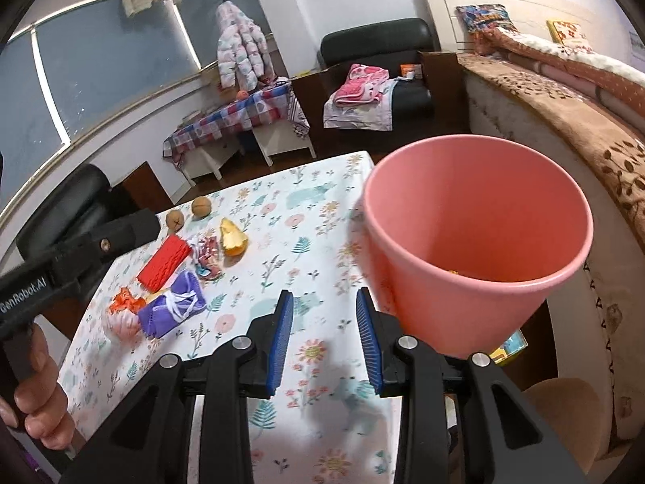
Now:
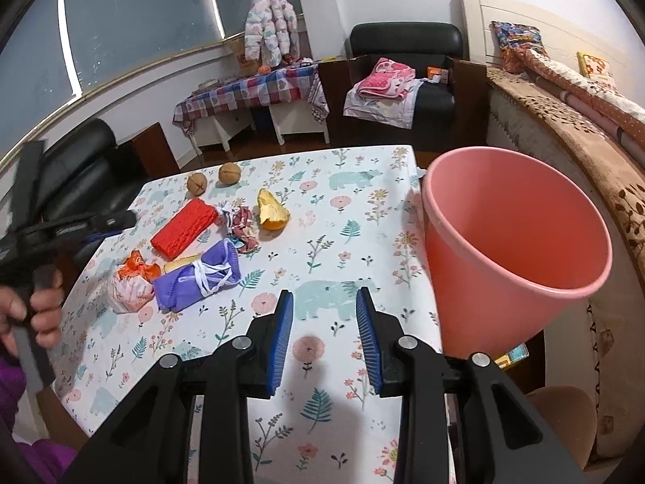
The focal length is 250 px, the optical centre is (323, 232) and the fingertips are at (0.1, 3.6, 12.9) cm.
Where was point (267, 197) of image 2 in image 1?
[228, 226]
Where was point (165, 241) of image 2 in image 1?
[148, 276]
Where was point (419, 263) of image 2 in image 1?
[360, 272]
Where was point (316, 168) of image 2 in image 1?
[276, 190]
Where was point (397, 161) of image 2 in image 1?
[350, 170]
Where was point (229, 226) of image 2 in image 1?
[196, 257]
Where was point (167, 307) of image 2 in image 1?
[150, 334]
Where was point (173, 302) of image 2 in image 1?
[154, 329]
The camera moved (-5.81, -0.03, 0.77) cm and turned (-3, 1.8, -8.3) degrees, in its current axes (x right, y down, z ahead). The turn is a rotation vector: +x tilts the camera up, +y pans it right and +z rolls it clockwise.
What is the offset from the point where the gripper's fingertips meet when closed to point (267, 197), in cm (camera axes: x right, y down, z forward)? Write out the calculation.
Same point in image 1: (228, 226)
Lens distortion: too large to triangulate
Depth ≈ 28.1 cm
Right of the camera ≈ -6.5 cm
Down from the camera ≈ -4.0 cm
From the fingertips = (right, down, depth) - fingertips = (-6.5, -4.0, 28.1) - (0.1, 3.6, 12.9) = (-6.6, -7.6, 15.2) cm
Would closing now pinch that exact spot? no
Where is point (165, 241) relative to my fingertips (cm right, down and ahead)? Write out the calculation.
Same point in image 1: (148, 276)
Lens distortion: too large to triangulate
Depth ≈ 25.8 cm
Right of the camera ≈ -19.1 cm
Down from the camera ≈ 1.1 cm
From the fingertips = (right, down, depth) - fingertips = (-19.1, 1.1, 25.8) - (0.1, 3.6, 12.9) = (-19.2, -2.5, 12.9) cm
Would closing now pinch that exact spot? no
